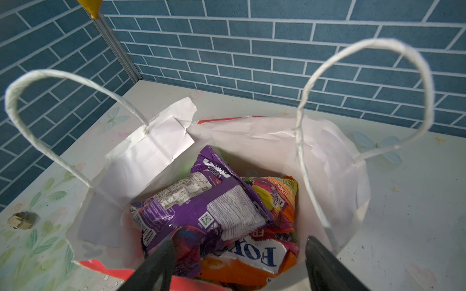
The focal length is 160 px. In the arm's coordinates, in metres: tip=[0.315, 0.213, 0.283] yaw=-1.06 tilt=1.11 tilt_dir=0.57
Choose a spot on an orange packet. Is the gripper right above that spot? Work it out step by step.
Orange packet: pixel (252, 264)
Where the gripper would land: (247, 263)
Offset right in the image ≈ 0.005 m
Offset up in the image ≈ -0.001 m
Image right, in the arm's axes = (cos(yaw), sin(yaw)) = (cos(-1.06), sin(-1.06)) = (0.489, -0.872)
Image up, in the arm's axes = (-sin(yaw), cos(yaw)) = (0.872, 0.489)
Move = offset right × image right + offset up × image up = 0.005 × (0.489, -0.872) + (-0.001) × (0.872, 0.489) = (0.002, -0.005) m
New position = tip + move = (0.315, 0.213) + (0.002, -0.005) = (0.317, 0.208) m
Length of the move = √(0.002² + (-0.005)²) = 0.005 m
Lined up (within 0.02 m)? 0.005 < 0.02, so yes
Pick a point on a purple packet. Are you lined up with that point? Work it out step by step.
Purple packet: pixel (201, 209)
Where the gripper would land: (247, 263)
Offset right in the image ≈ -0.042 m
Offset up in the image ≈ 0.042 m
Image right, in the arm's axes = (cos(yaw), sin(yaw)) = (cos(-1.06), sin(-1.06)) = (0.489, -0.872)
Image up, in the arm's axes = (-sin(yaw), cos(yaw)) = (0.872, 0.489)
Move = offset right × image right + offset up × image up = -0.042 × (0.489, -0.872) + 0.042 × (0.872, 0.489) = (0.016, 0.057) m
New position = tip + move = (0.315, 0.213) + (0.016, 0.057) = (0.331, 0.270) m
Length of the move = √(0.016² + 0.057²) = 0.059 m
Lined up (within 0.02 m)? 0.059 ≥ 0.02, so no
